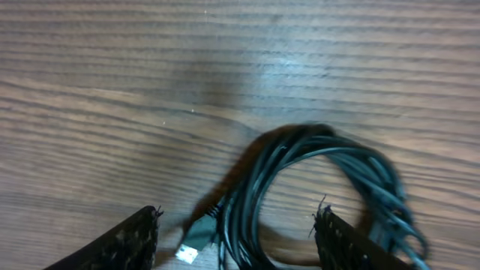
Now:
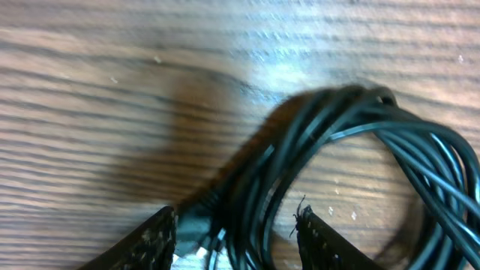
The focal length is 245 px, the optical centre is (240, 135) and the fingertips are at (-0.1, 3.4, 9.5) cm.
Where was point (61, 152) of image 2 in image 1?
[127, 167]
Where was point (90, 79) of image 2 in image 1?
[149, 121]
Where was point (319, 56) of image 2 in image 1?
[300, 111]
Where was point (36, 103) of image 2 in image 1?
[115, 135]
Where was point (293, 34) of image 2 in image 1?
[283, 96]
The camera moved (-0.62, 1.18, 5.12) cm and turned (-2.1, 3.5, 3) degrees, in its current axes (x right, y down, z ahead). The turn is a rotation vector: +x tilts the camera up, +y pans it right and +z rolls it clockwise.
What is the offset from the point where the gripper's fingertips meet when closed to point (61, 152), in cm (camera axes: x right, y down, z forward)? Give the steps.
Same point in image 1: (127, 167)
Lens distortion: small
Without the rotation = (127, 167) rotated by (2.1, -3.5, -3) degrees = (111, 165)
Shift in x = 111 - 61 = 50 px
Pixels from centre = 111 - 240 = -129 px
Depth = (focal length · move right - pixels from centre · move ahead) / shift = (245 · (-0.62) - (-129) · 5.12) / 50 = (-151.9 - (-660.48)) / 50 = 508.58 / 50 = 10.2 cm
Right of the camera = (x - centre x) · depth / focal length = (61 - 240) · 10.2 / 245 = -7.5 cm
Down from the camera = (y - centre y) · depth / focal length = (152 - 135) · 10.2 / 245 = 0.7 cm
From the fingertips = (right, down, depth) - fingertips = (-7.5, 0.7, 10.2) - (-0.1, 3.4, 9.5) = (-7.4, -2.7, 0.7) cm
Between the fingers? no
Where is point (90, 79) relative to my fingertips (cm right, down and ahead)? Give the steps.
Same point in image 1: (149, 121)
Lens distortion: small
Without the rotation = (149, 121) rotated by (2.1, -3.5, -3) degrees = (130, 117)
Shift in x = 130 - 90 = 40 px
Pixels from centre = 130 - 240 = -110 px
Depth = (focal length · move right - pixels from centre · move ahead) / shift = (245 · (-0.62) - (-110) · 5.12) / 40 = (-151.9 - (-563.2)) / 40 = 411.3 / 40 = 10.3 cm
Right of the camera = (x - centre x) · depth / focal length = (90 - 240) · 10.3 / 245 = -6.3 cm
Down from the camera = (y - centre y) · depth / focal length = (79 - 135) · 10.3 / 245 = -2.4 cm
From the fingertips = (right, down, depth) - fingertips = (-6.3, -2.4, 10.3) - (-0.1, 3.4, 9.5) = (-6.2, -5.8, 0.8) cm
Between the fingers? no
